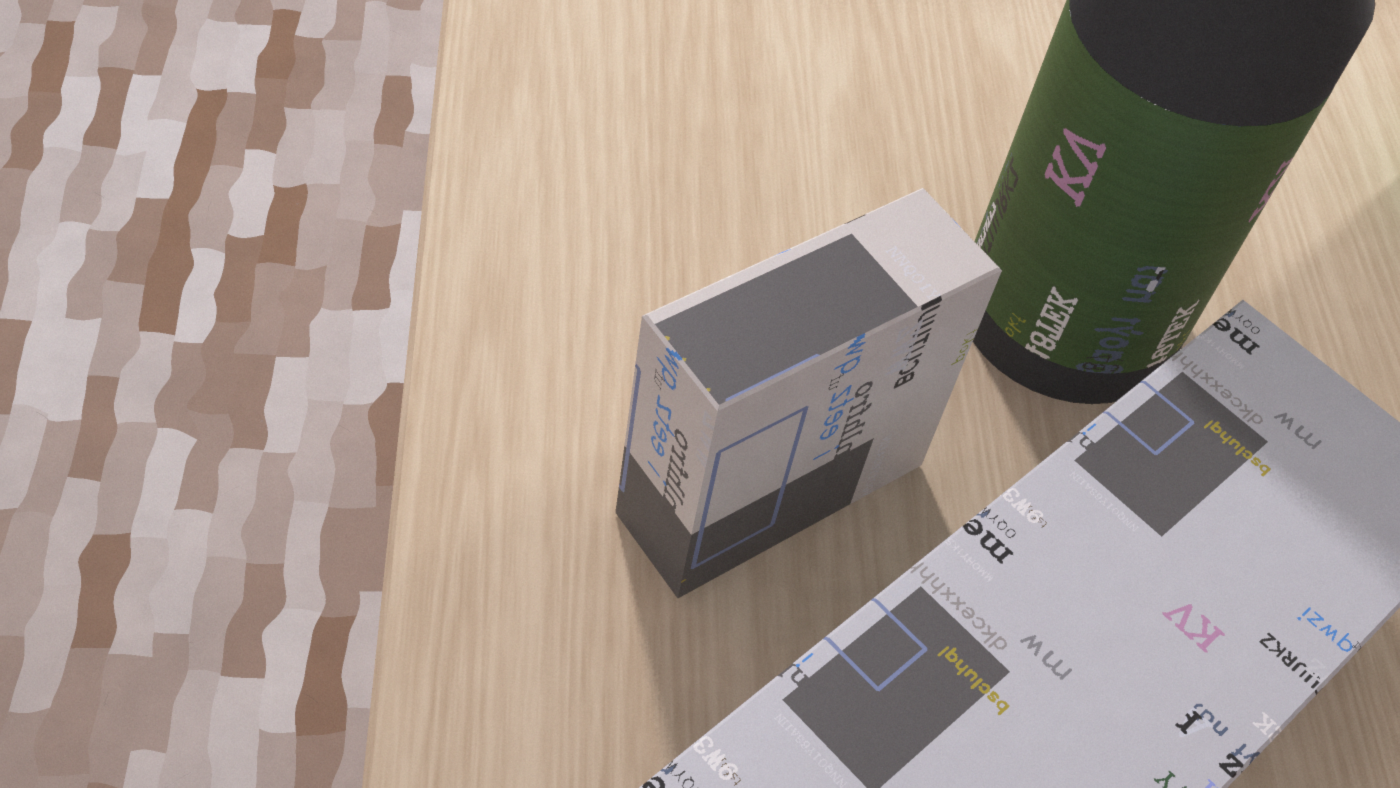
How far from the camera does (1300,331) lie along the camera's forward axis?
1.593 ft

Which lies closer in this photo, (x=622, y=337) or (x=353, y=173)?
(x=622, y=337)

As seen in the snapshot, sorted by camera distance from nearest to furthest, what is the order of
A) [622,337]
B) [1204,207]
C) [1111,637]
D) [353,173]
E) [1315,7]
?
[1111,637], [1315,7], [1204,207], [622,337], [353,173]

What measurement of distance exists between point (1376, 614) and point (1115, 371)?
124 millimetres

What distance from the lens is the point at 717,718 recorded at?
389 millimetres

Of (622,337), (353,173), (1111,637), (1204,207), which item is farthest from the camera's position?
(353,173)

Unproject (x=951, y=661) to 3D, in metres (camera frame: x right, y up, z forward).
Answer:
(0.051, -0.054, 0.321)

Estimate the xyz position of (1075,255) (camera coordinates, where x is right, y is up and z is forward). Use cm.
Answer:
(9.8, 3.6, 41.6)

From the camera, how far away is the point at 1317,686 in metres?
0.327

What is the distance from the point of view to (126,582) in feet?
3.818

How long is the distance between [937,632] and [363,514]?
94.7 cm

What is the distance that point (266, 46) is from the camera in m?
1.502

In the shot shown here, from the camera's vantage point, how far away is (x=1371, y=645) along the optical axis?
423mm

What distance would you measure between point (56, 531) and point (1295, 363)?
3.343ft

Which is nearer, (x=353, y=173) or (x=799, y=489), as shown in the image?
(x=799, y=489)

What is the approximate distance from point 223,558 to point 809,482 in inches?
34.53

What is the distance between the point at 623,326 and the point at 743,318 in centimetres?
10.7

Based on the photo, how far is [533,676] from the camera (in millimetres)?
390

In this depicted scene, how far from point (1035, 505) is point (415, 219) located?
111.5cm

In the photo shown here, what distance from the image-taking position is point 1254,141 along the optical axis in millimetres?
375

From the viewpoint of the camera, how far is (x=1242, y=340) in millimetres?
380

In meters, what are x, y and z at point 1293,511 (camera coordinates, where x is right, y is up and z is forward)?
(0.131, -0.026, 0.353)
